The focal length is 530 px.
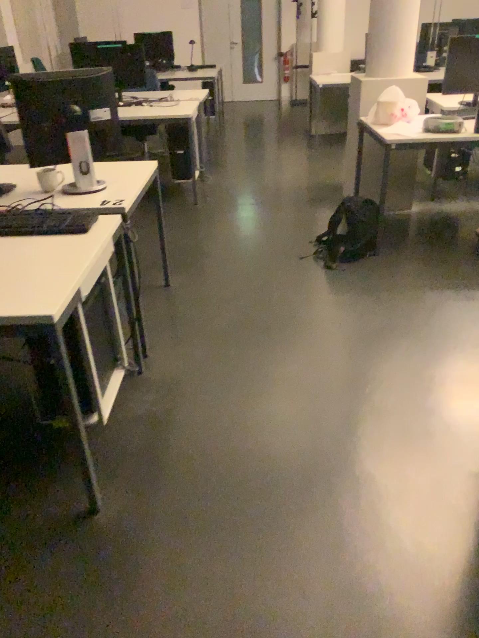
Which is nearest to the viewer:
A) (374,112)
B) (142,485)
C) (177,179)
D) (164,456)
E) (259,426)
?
(142,485)

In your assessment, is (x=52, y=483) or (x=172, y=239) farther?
(x=172, y=239)

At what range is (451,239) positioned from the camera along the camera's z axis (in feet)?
12.0

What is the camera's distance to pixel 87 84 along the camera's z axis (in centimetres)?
222

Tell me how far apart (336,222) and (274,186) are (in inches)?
69.7

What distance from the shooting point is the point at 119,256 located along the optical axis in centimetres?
221

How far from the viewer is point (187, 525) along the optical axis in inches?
64.8

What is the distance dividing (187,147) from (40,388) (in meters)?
3.26

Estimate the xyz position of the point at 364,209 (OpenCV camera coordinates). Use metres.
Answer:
(0.79, -0.65, 3.30)

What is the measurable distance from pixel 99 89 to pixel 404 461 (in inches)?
76.5

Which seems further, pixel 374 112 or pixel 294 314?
pixel 374 112

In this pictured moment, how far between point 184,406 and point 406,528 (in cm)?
96

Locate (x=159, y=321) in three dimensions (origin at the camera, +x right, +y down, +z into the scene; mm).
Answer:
(-419, 50, 2795)

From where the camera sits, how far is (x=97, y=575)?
1.50m

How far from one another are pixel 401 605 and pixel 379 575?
96 millimetres

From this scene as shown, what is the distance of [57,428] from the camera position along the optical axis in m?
2.00

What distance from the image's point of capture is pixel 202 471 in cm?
184

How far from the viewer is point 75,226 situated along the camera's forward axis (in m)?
1.94

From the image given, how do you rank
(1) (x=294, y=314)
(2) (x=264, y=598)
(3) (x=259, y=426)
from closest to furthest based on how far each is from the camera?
(2) (x=264, y=598) < (3) (x=259, y=426) < (1) (x=294, y=314)

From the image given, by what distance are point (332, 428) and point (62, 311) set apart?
1117 millimetres

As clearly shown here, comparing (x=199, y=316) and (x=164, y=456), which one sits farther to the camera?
(x=199, y=316)

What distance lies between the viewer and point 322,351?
97.8 inches

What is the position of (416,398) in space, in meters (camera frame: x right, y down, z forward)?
(0.73, 0.35, 2.14)
